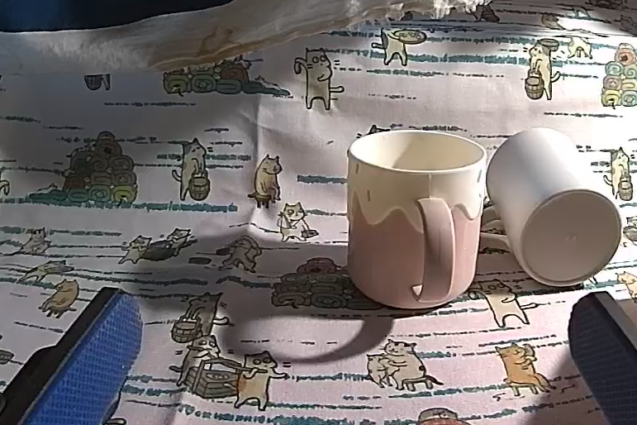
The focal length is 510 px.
For someone standing opposite the camera and facing it, is the white cup at column 562, row 226 to their left or right of the beige cup at column 415, row 184?
Answer: left
If only the left half of the picture were kept, would the beige cup at column 415, row 184 be cropped out?
Answer: yes
